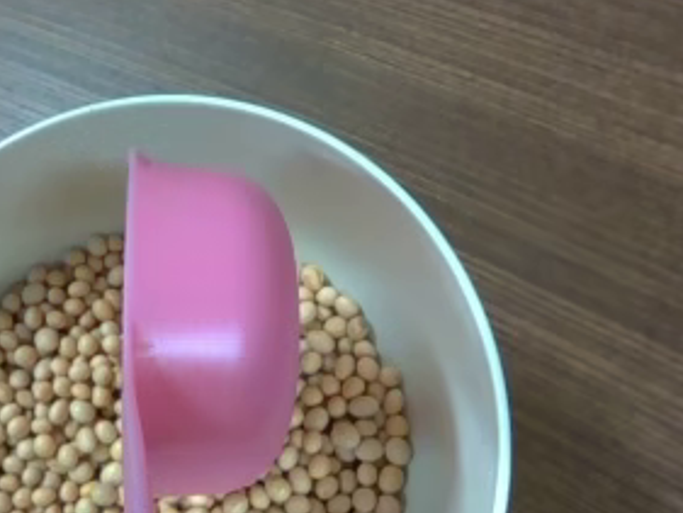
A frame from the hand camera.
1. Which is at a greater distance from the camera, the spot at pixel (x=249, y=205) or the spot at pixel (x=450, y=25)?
the spot at pixel (x=450, y=25)
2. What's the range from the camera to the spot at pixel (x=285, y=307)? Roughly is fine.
6 in
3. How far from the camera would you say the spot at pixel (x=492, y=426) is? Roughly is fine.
7 in
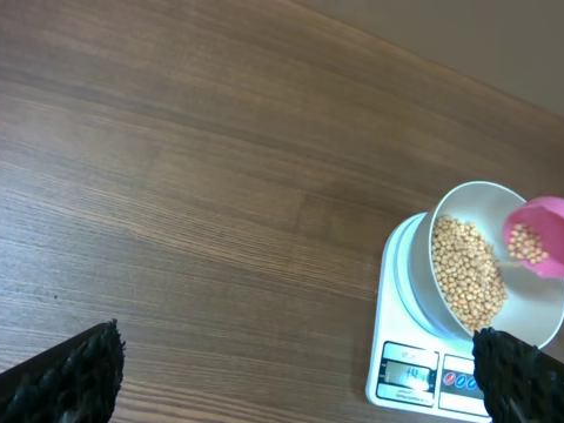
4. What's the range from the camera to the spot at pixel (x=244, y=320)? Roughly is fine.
15 in
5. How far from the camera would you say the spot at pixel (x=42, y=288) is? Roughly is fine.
13 in
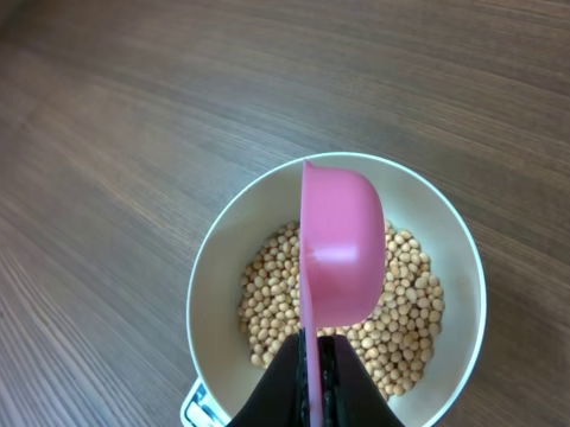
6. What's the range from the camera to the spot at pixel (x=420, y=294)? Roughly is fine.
9 in
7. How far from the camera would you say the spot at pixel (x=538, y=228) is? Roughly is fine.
11 in
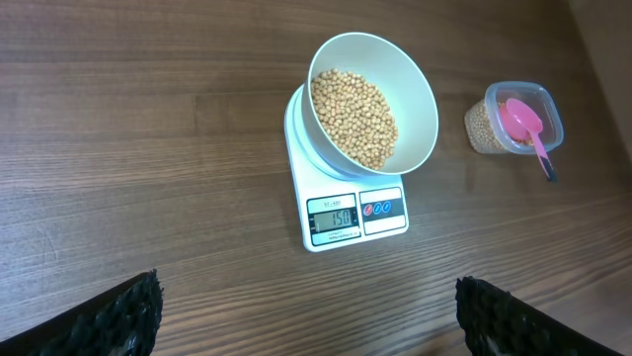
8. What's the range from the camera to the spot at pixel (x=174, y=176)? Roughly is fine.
13 in
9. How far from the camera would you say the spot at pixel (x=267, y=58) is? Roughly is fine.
17 in
